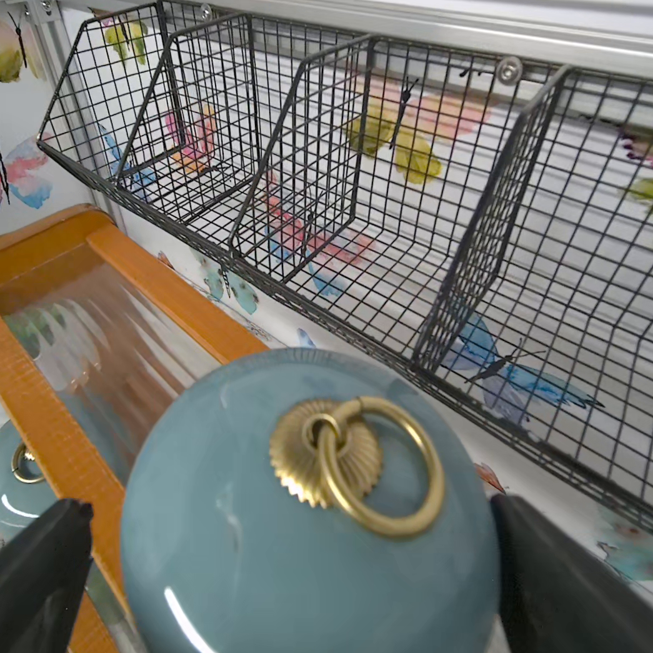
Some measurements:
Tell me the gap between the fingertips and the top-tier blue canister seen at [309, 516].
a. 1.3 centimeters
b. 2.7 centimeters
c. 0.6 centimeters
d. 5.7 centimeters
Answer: b.
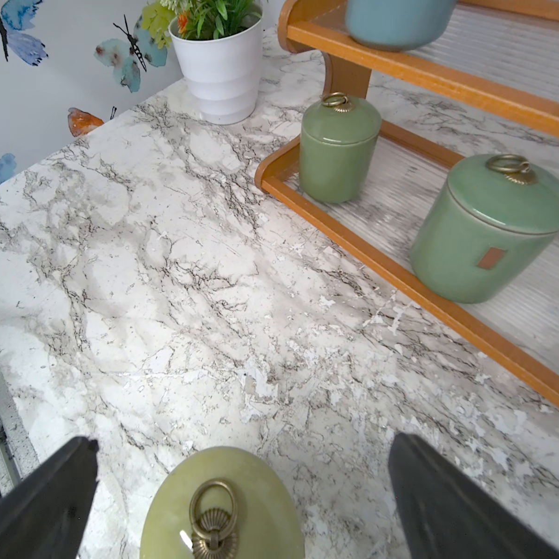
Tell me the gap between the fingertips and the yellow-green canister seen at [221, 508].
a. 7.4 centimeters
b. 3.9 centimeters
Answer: a.
